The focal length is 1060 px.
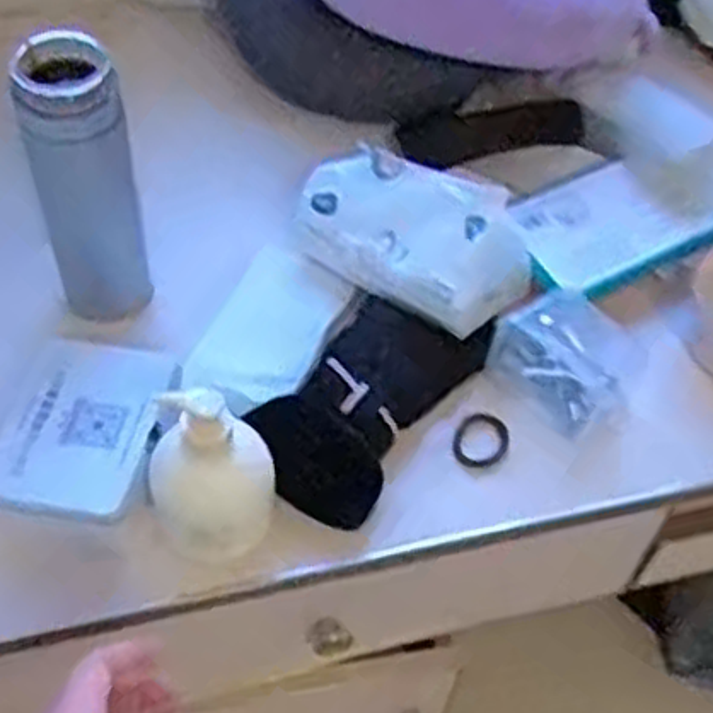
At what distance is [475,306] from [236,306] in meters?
0.18

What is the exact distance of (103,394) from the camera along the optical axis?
0.70m

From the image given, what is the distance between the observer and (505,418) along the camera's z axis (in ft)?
2.48

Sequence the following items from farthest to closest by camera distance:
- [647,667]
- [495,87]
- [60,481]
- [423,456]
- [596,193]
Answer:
[647,667] > [495,87] > [596,193] > [423,456] > [60,481]

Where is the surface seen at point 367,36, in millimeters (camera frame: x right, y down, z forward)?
(9, -270, 921)

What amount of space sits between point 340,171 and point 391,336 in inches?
5.10

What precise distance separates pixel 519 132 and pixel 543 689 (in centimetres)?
87.3

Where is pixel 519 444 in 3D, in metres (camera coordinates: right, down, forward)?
(0.114, 0.062, 0.743)

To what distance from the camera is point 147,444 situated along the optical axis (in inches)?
26.36

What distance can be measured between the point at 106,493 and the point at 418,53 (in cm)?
48.2

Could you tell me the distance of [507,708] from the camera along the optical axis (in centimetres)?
149.8

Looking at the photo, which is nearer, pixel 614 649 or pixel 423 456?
pixel 423 456

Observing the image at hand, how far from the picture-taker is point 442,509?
2.416 feet

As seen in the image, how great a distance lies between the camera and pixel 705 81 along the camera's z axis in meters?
1.04

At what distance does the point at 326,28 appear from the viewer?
3.032 feet

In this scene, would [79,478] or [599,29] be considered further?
[599,29]

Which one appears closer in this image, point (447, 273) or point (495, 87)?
point (447, 273)

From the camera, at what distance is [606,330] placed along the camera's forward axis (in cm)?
78.0

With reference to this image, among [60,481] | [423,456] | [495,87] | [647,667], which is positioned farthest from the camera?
[647,667]

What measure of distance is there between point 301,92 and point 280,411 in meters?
0.36

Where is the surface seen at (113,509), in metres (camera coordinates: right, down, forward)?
(-0.148, 0.093, 0.646)

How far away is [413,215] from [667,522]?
30.9cm

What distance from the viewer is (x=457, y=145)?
37.56 inches
